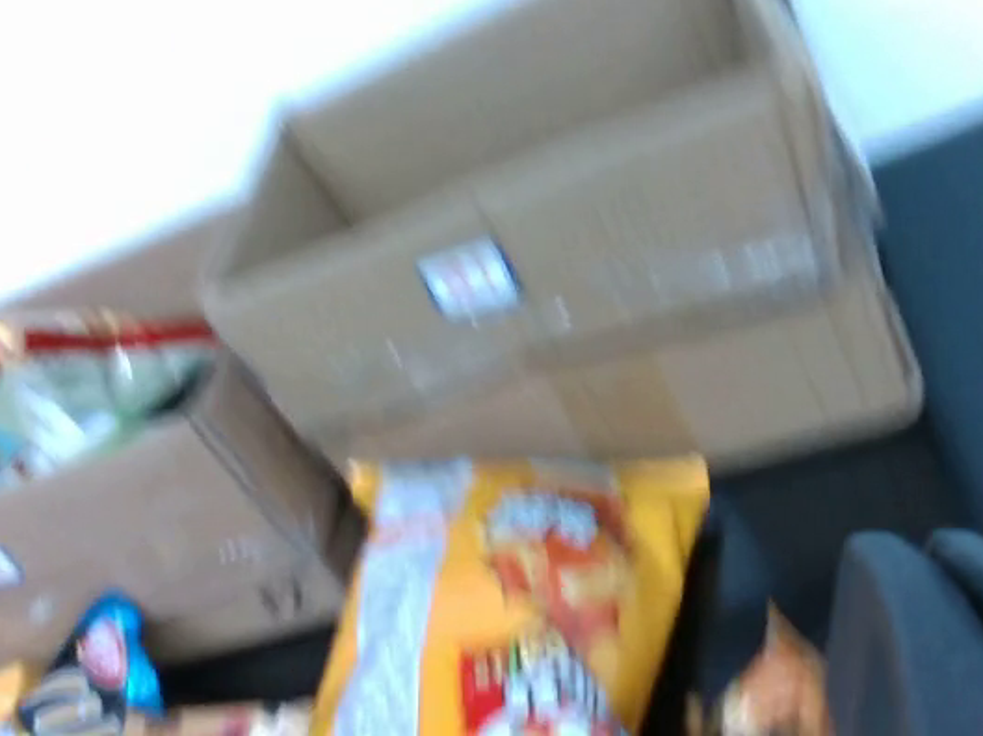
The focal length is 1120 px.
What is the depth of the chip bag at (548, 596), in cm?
50.1
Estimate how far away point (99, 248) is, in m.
0.81
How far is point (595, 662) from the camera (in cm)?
44.9
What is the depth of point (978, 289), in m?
0.56
